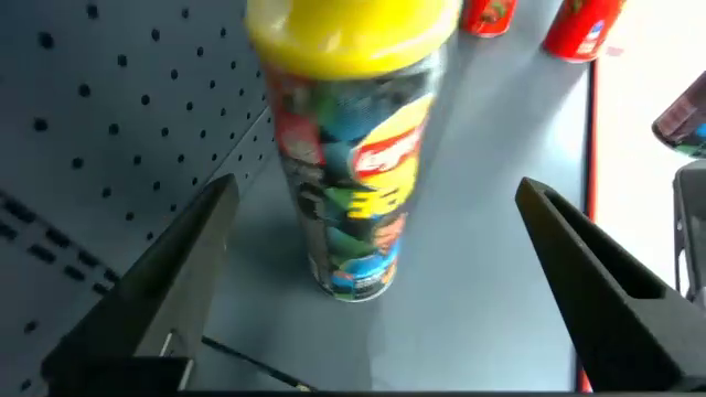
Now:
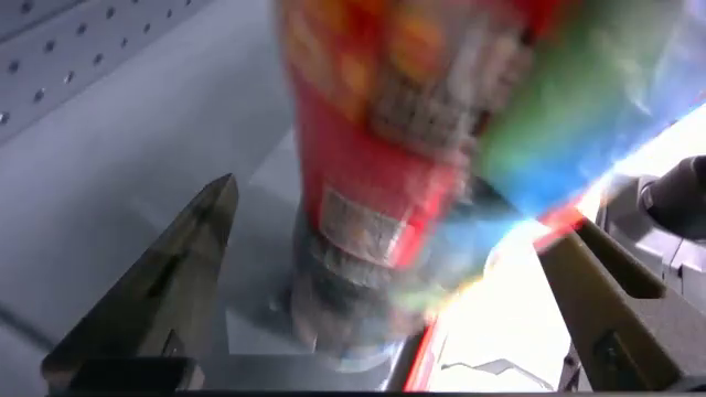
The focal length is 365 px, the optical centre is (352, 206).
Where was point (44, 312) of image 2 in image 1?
[299, 374]
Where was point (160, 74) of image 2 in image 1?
hidden
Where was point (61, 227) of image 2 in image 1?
[284, 305]
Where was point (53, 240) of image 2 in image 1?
[282, 316]
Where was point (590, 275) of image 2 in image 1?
on the gripper
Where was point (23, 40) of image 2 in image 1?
[227, 162]
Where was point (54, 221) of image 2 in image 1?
[277, 300]
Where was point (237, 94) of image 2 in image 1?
hidden
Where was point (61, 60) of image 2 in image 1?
[243, 169]
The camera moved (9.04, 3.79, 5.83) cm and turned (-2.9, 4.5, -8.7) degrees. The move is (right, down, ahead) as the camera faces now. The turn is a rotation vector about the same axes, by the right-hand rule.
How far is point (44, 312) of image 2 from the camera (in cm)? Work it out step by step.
Match in image 1: (299, 374)
Lens distortion: small
With the camera's turn undone = (299, 374) rotated by (2.9, -4.5, 8.7) degrees = (247, 343)
Shift in x = 247 - 44 = 203 px
Pixels from centre = 247 - 352 = -105 px
Depth = (focal length · move right - pixels from centre · move ahead) / shift = (365 · 9.04 - (-105) · 5.83) / 203 = (3299.6 - (-612.15)) / 203 = 3911.75 / 203 = 19.3 cm
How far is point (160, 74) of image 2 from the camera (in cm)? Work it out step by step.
Match in image 1: hidden, so can't triangulate
Estimated depth ≈ 29.5 cm
